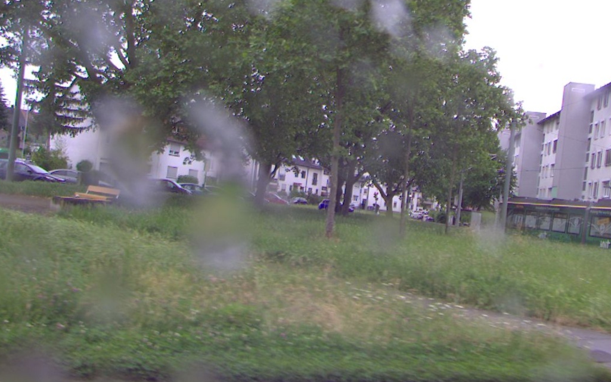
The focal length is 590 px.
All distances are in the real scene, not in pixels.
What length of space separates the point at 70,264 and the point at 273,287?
227 centimetres

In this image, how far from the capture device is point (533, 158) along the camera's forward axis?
72.1 meters

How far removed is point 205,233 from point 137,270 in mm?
7513

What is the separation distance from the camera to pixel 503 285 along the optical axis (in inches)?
391

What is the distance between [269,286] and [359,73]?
934 cm

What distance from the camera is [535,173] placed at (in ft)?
236

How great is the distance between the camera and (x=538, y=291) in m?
9.80

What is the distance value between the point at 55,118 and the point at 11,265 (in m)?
62.1

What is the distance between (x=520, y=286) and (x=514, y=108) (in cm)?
3326

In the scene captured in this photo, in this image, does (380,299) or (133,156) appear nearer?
(380,299)

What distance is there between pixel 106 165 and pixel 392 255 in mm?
64436

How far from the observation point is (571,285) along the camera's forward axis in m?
11.0

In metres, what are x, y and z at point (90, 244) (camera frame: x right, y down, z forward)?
(-2.74, 0.67, 7.79)

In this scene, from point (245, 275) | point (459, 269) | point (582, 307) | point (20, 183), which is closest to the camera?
point (245, 275)

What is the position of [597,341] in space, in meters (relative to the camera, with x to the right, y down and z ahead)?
(4.04, 2.00, 7.84)

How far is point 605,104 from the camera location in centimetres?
5132

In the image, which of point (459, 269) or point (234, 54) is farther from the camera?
point (234, 54)

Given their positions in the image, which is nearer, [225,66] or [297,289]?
[297,289]

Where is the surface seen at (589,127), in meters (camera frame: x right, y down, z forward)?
(27.41, -5.86, 54.88)

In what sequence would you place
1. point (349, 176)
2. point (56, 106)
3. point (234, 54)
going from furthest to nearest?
point (56, 106) > point (349, 176) > point (234, 54)

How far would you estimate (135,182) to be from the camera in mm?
29916

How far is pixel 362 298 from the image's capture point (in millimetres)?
6835

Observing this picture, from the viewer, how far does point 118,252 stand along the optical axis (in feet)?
25.0
